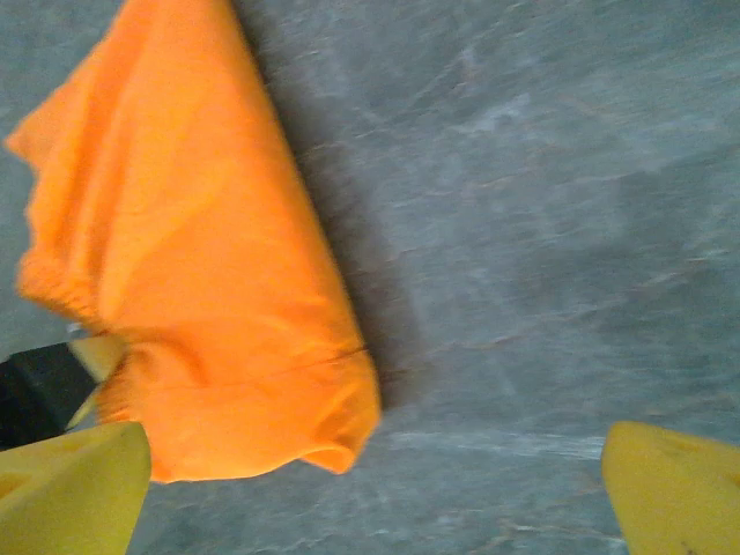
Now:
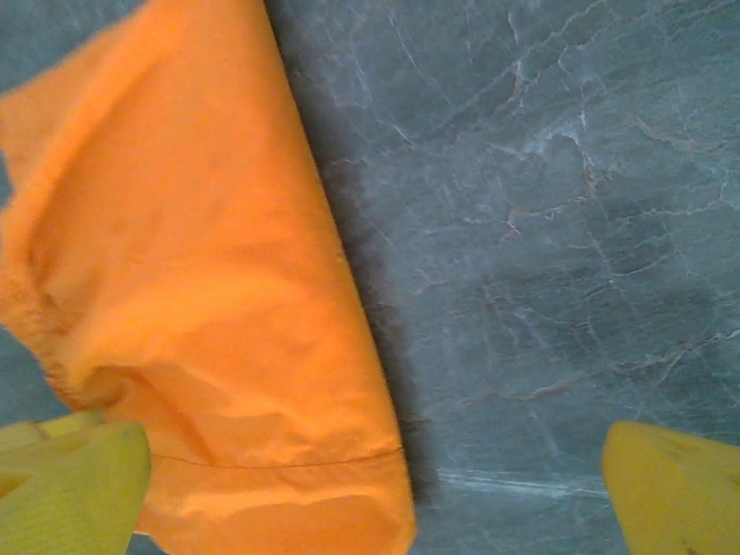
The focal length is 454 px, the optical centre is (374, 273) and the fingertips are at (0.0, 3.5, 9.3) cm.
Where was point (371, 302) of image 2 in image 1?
[353, 269]
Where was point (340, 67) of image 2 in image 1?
[318, 61]
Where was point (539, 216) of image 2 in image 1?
[489, 187]
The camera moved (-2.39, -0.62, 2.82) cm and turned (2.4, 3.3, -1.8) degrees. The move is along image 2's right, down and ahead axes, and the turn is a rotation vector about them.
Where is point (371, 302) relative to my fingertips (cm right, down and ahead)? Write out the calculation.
Match in image 1: (353, 269)
Lens distortion: small
With the camera's turn undone = (353, 269) rotated by (-2.4, -3.3, 1.8) degrees = (327, 287)
Parallax in x = 327 − 371 = -44 px
Pixels from centre = 327 − 374 = -47 px
Depth = (focal length × move right − pixels from centre × move ahead) / parallax = (454 × (-2.39) − (-47) × 2.82) / (-44) = (-1085.06 − (-132.54)) / (-44) = -952.52 / (-44) = 21.6 cm
Right of the camera = (x − centre x) × depth / focal length = (371 − 374) × 21.6 / 454 = -0.1 cm
Down from the camera = (y − centre y) × depth / focal length = (302 − 273) × 21.6 / 454 = 1.4 cm
Offset = (right, down, depth) − fingertips = (-0.1, 1.4, 21.6) − (0.0, 3.5, 9.3) = (-0.1, -2.1, 12.3) cm
Is that point where the fingertips would close? no
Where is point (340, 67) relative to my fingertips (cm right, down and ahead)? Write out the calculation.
Match in image 1: (318, 61)
Lens distortion: small
With the camera's turn undone = (318, 61) rotated by (-2.4, -3.3, 1.8) degrees = (299, 80)
Parallax in x = 299 − 340 = -41 px
Pixels from centre = 299 − 374 = -75 px
Depth = (focal length × move right − pixels from centre × move ahead) / parallax = (454 × (-2.39) − (-75) × 2.82) / (-41) = (-1085.06 − (-211.5)) / (-41) = -873.56 / (-41) = 21.3 cm
Right of the camera = (x − centre x) × depth / focal length = (340 − 374) × 21.3 / 454 = -1.6 cm
Down from the camera = (y − centre y) × depth / focal length = (67 − 273) × 21.3 / 454 = -9.7 cm
Offset = (right, down, depth) − fingertips = (-1.6, -9.7, 21.3) − (0.0, 3.5, 9.3) = (-1.6, -13.2, 12.0) cm
Is that point where the fingertips would close? no
